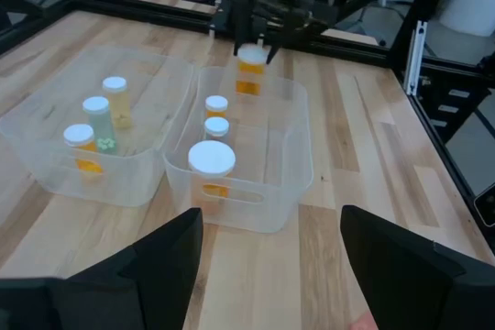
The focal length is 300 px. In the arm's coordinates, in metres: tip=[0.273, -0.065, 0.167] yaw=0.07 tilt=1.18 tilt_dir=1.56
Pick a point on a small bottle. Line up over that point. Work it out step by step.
Small bottle: at (115, 83)
Going straight down, the gripper lands: below the image
Offset right in the image: about -0.147 m
Offset up in the image: about 0.263 m
Image right, in the arm's axes = (cos(yaw), sin(yaw)) = (cos(0.07), sin(0.07)) = (0.998, 0.070)
Image up, in the arm's axes = (-sin(yaw), cos(yaw)) = (-0.070, 0.998)
Move = offset right * image right + offset up * image up = -0.147 * (0.998, 0.070) + 0.263 * (-0.070, 0.998) = (-0.165, 0.252) m
Target = tip + move = (0.273, -0.065) + (-0.165, 0.252) = (0.108, 0.187) m
Distance to move = sqrt((-0.165)^2 + 0.252^2) = 0.301 m
Lined up before moving (within 0.02 m)? 0.301 >= 0.02, so no
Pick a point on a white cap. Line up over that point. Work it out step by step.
White cap: at (210, 156)
Going straight down, the gripper lands: below the image
Offset right in the image: about -0.024 m
Offset up in the image: about 0.149 m
Image right, in the arm's axes = (cos(yaw), sin(yaw)) = (cos(0.07), sin(0.07)) = (0.998, 0.070)
Image up, in the arm's axes = (-sin(yaw), cos(yaw)) = (-0.070, 0.998)
Move = offset right * image right + offset up * image up = -0.024 * (0.998, 0.070) + 0.149 * (-0.070, 0.998) = (-0.034, 0.147) m
Target = tip + move = (0.273, -0.065) + (-0.034, 0.147) = (0.239, 0.082) m
Distance to move = sqrt((-0.034)^2 + 0.147^2) = 0.151 m
Lined up before moving (within 0.02 m)? 0.151 >= 0.02, so no
